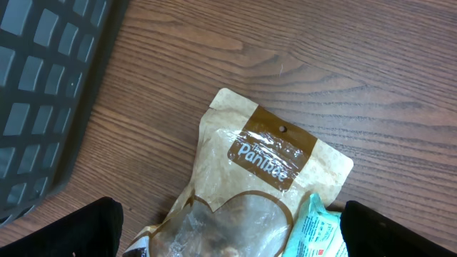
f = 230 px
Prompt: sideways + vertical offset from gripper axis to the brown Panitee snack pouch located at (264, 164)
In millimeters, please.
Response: Move the gripper 35 millimeters right and 58 millimeters down.

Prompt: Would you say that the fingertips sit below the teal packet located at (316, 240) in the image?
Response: Nope.

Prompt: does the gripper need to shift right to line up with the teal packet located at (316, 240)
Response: Yep

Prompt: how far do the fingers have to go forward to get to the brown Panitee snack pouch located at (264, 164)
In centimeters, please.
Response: About 11.6 centimeters, forward only.

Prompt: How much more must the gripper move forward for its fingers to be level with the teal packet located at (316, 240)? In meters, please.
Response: Something like 0.070 meters.

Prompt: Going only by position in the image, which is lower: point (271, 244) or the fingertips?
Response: Point (271, 244) is lower in the image.

